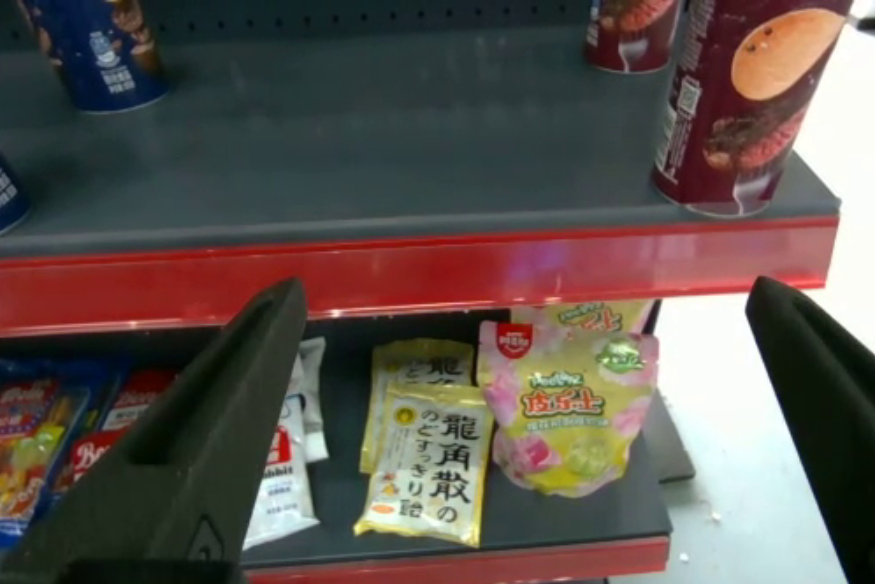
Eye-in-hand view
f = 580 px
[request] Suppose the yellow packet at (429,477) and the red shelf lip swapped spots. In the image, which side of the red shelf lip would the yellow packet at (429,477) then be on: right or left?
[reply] left
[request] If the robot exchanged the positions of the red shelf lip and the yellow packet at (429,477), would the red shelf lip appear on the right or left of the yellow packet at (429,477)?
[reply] right
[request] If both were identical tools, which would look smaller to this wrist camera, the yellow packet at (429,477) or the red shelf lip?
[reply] the yellow packet
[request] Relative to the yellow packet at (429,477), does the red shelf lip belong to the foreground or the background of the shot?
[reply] the foreground
